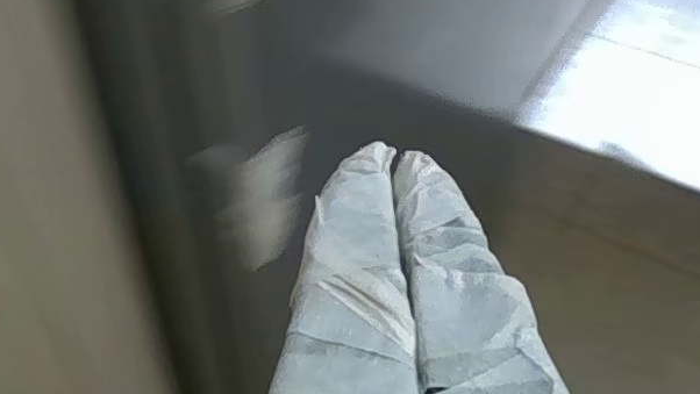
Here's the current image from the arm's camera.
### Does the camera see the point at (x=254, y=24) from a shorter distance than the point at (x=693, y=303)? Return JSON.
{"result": true}

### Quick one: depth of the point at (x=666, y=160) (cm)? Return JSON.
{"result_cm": 135.4}

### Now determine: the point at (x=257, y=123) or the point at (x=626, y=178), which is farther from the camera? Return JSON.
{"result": "point at (x=626, y=178)"}

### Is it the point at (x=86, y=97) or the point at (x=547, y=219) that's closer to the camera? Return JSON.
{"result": "point at (x=86, y=97)"}

